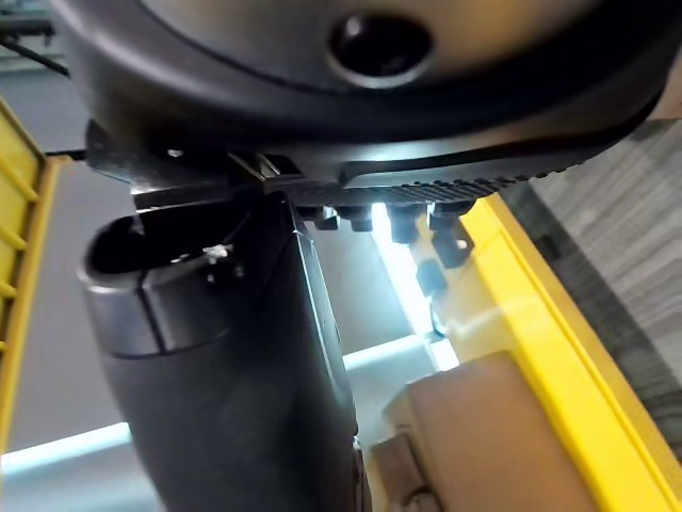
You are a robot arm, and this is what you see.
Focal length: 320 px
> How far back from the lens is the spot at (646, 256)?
Somewhere near 703mm.
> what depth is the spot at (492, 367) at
About 771mm.
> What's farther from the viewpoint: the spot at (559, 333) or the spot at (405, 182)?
The spot at (559, 333), it's more distant.
